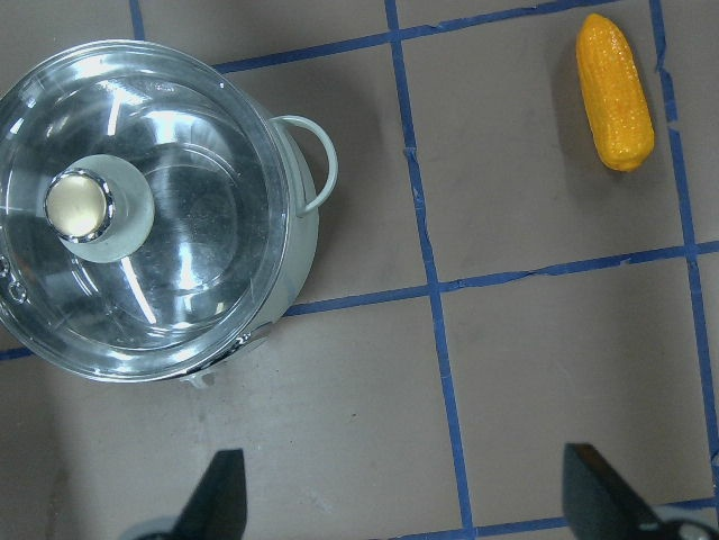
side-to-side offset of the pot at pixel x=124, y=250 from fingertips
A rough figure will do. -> Approximately 7 in left.
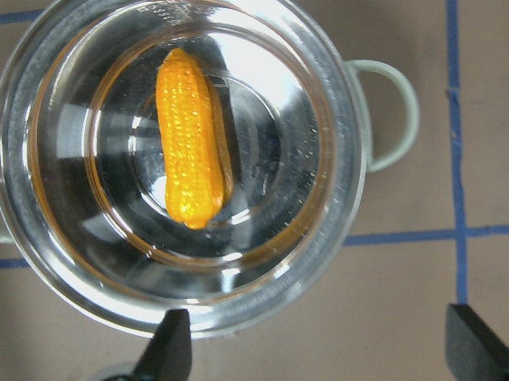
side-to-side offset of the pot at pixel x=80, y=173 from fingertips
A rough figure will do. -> Approximately 7 in left.
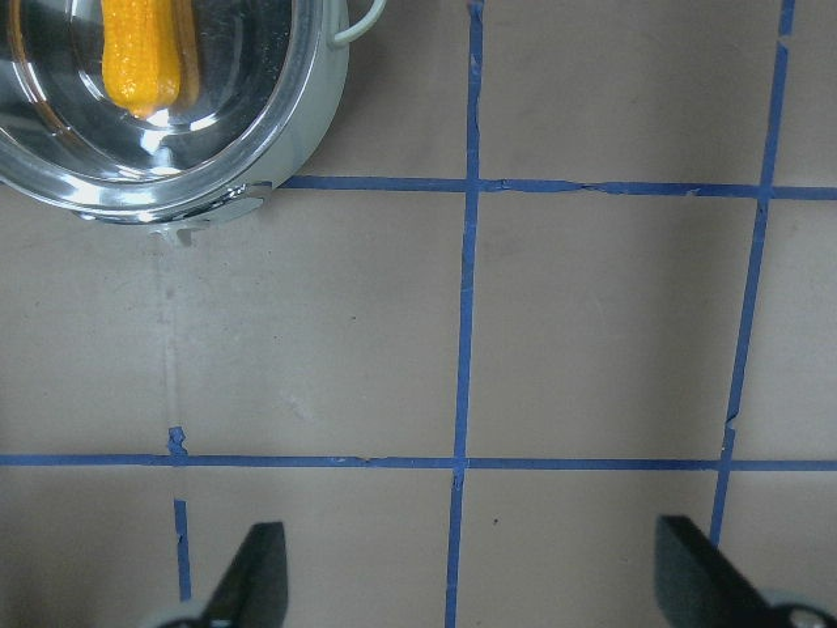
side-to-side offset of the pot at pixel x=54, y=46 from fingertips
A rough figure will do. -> Approximately 10 in left.
